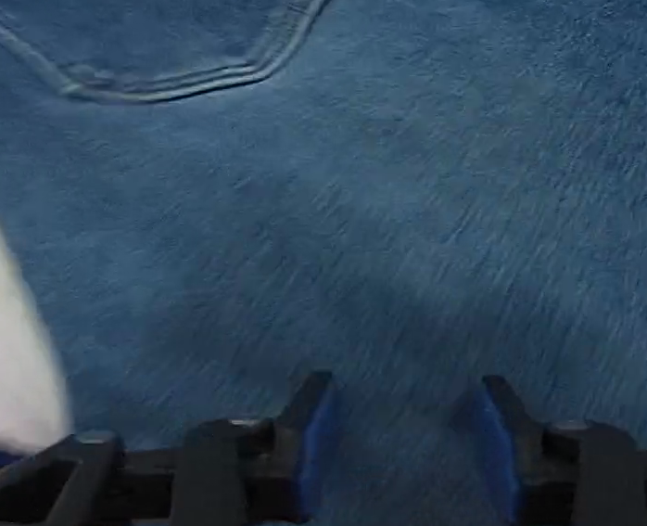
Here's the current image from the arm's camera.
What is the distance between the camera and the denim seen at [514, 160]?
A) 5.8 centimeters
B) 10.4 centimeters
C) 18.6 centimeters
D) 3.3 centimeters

C)

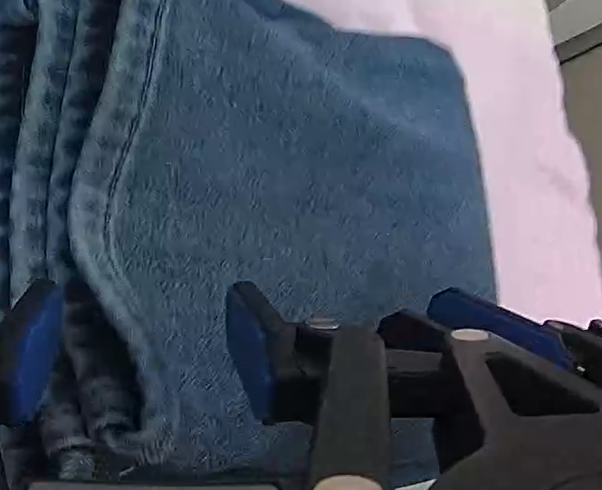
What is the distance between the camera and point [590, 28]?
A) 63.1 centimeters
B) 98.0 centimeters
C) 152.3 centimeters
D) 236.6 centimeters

C)

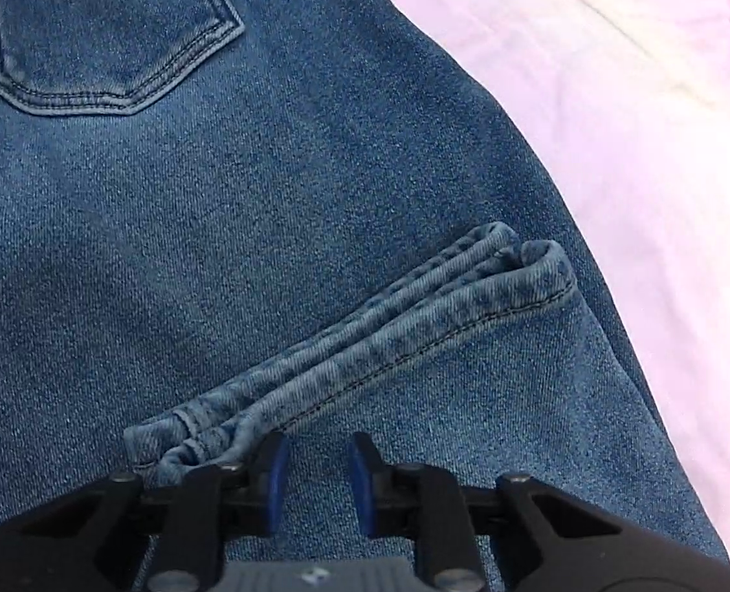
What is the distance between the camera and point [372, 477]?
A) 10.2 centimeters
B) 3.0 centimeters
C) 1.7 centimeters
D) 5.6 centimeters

A)

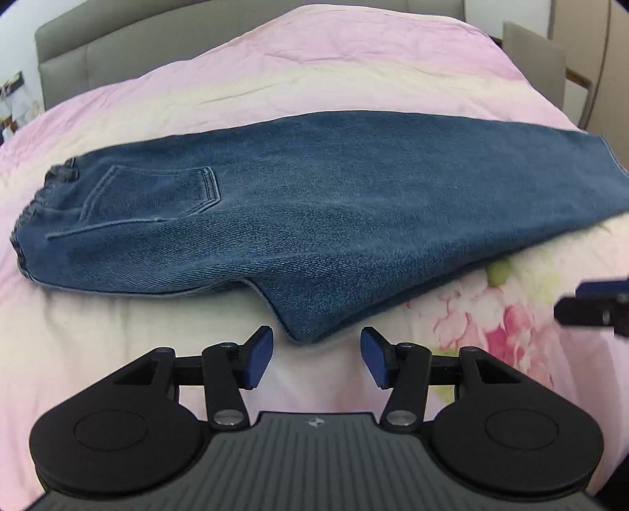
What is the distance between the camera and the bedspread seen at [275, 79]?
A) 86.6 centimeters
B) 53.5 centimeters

B)

